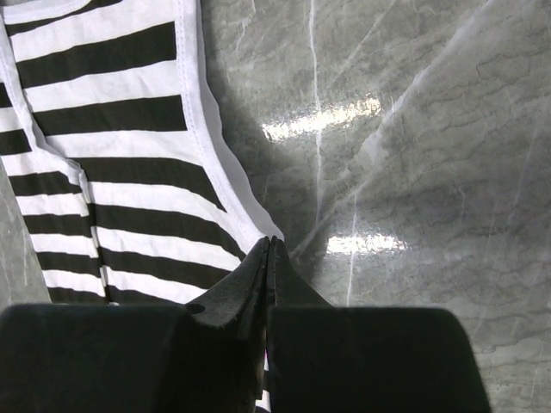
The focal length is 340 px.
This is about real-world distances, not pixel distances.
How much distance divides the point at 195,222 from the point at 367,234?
11.2cm

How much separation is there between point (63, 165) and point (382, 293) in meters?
0.258

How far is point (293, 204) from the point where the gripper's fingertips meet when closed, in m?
0.044

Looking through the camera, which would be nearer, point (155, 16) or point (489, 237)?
point (489, 237)

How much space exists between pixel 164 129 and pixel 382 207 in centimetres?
13.6

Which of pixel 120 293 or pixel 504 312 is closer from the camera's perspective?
pixel 504 312

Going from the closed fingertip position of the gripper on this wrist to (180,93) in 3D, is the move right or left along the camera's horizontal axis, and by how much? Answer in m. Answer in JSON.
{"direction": "left", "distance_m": 0.052}

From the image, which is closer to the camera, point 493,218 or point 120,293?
point 493,218

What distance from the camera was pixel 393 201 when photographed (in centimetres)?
16.0

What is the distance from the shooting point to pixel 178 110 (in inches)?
7.71

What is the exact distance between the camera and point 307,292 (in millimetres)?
87

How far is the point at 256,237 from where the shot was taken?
0.584ft

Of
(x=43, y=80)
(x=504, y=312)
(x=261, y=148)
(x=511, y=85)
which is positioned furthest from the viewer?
(x=43, y=80)

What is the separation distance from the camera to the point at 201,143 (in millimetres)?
185

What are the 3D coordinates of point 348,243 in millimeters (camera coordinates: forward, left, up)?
(178, -35, -21)

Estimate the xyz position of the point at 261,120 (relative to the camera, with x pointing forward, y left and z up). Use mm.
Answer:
(181, 11, 45)

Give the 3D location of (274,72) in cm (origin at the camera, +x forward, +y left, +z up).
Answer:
(16.9, 0.4, 6.6)

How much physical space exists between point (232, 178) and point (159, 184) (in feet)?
0.232

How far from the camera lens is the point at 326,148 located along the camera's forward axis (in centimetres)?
16.8

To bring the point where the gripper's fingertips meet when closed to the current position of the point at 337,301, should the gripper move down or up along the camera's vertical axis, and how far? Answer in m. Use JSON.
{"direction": "down", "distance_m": 0.037}

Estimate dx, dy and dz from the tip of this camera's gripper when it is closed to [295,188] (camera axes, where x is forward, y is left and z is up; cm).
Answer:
(3.4, -1.3, 2.8)

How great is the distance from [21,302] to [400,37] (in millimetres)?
499

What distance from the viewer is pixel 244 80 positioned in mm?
179

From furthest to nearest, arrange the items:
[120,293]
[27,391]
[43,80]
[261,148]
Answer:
[120,293] → [43,80] → [261,148] → [27,391]

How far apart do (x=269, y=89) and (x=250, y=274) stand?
108mm

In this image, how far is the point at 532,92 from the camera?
12.4 centimetres

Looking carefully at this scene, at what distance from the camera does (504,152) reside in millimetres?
134
